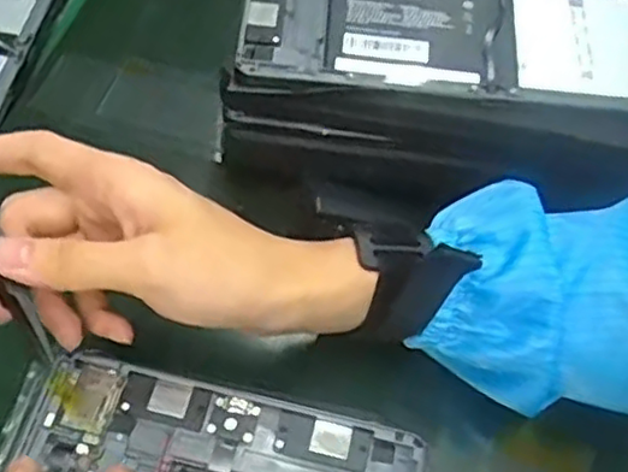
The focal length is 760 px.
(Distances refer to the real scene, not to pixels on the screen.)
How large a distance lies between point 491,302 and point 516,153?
9.7 centimetres

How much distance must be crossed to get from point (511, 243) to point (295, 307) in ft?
0.32

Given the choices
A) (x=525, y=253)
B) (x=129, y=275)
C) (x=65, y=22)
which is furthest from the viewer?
(x=65, y=22)

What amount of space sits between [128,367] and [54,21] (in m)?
0.29

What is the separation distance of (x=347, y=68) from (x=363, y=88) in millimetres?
17

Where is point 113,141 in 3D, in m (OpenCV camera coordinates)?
(-0.118, -0.055, 0.454)

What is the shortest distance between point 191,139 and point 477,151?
0.542 feet

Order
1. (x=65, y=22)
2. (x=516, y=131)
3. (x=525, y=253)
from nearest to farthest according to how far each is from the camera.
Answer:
(x=525, y=253) → (x=516, y=131) → (x=65, y=22)

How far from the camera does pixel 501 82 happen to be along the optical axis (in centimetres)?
38.7

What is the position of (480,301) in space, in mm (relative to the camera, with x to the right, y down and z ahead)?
(72, 29, 329)

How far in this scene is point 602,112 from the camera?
37.8cm

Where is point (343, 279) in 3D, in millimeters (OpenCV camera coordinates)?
(12, 19, 316)

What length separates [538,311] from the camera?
0.32 meters

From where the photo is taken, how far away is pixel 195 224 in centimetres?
30.0

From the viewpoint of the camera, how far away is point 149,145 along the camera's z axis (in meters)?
0.45

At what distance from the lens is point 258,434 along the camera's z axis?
1.049ft

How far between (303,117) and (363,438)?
0.547ft

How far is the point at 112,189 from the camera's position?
0.983 ft

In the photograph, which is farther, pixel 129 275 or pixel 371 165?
pixel 371 165

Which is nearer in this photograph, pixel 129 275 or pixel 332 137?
pixel 129 275

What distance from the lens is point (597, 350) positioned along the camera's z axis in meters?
0.34

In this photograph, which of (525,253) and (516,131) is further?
(516,131)

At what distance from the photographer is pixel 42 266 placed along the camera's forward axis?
28.7 cm
